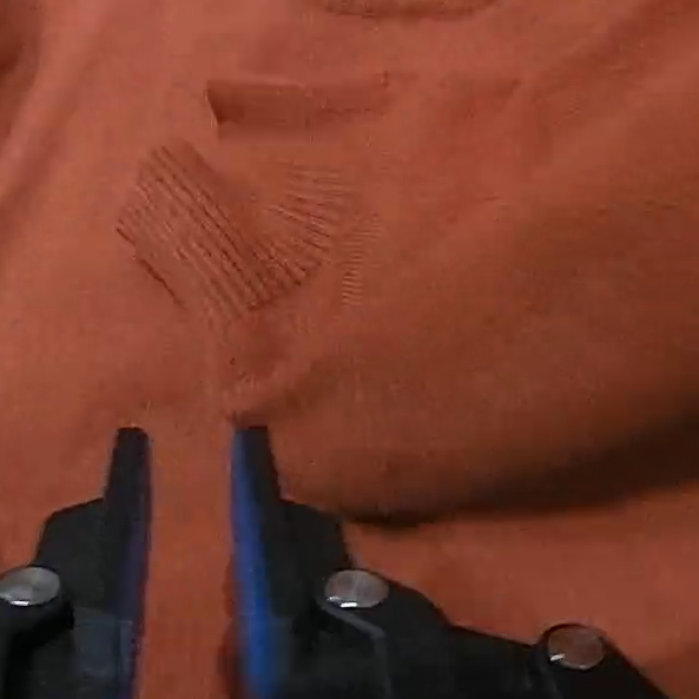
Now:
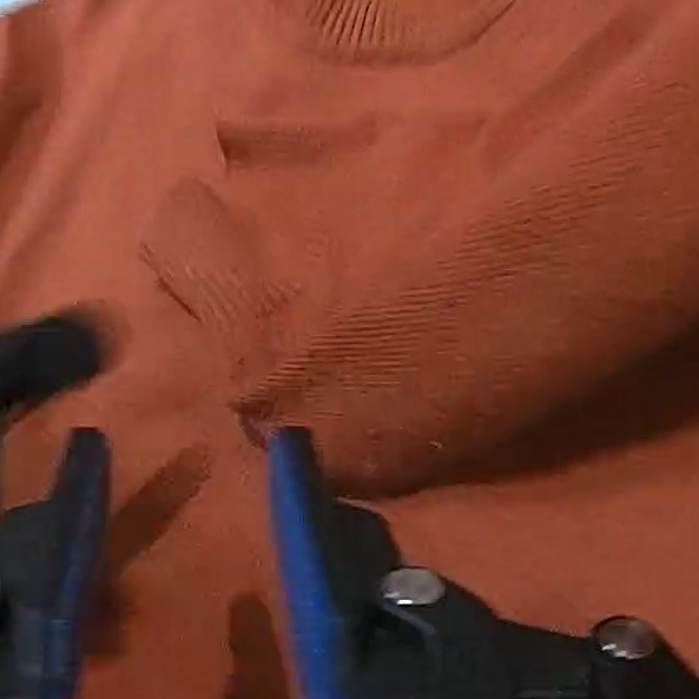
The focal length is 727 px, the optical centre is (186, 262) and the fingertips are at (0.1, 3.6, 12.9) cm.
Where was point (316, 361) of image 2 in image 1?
[322, 362]
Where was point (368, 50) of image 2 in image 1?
[381, 1]
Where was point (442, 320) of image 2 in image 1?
[469, 327]
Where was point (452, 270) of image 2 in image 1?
[481, 272]
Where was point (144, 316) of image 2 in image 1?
[127, 297]
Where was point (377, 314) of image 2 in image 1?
[394, 316]
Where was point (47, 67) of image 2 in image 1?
[26, 18]
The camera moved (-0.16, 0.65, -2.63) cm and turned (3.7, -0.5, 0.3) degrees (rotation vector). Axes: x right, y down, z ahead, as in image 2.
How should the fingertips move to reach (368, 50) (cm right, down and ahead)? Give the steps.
In image 1: (381, 1)
Lens distortion: too large to triangulate
Depth ≈ 23.0 cm
Right of the camera ≈ 6.1 cm
Down from the camera ≈ -7.1 cm
From the fingertips = (right, down, depth) - fingertips = (6.1, -7.1, 23.0) - (0.1, 3.6, 12.9) = (6.0, -10.7, 10.1) cm
Is that point where the fingertips would close? no
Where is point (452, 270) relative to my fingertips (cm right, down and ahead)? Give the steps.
In image 1: (481, 272)
Lens distortion: noticeable, but triangulation still works here
Corrected for the turn = (481, 272) rotated by (-3.7, 0.5, -0.3) degrees = (489, 318)
Parallax in y = 318 - 270 = 48 px
Pixels from centre = 318 - 262 = 56 px
Depth = (focal length · move down - pixels from centre · move ahead) / parallax = (727 · 0.65 - 56 · (-2.63)) / 48 = (472.55 - (-147.28)) / 48 = 619.83 / 48 = 12.9 cm
Right of the camera ≈ 5.0 cm
Down from the camera ≈ 0.2 cm
From the fingertips = (right, down, depth) - fingertips = (5.0, 0.2, 12.9) - (0.1, 3.6, 12.9) = (4.9, -3.4, 0.0) cm
Is that point where the fingertips would close? no
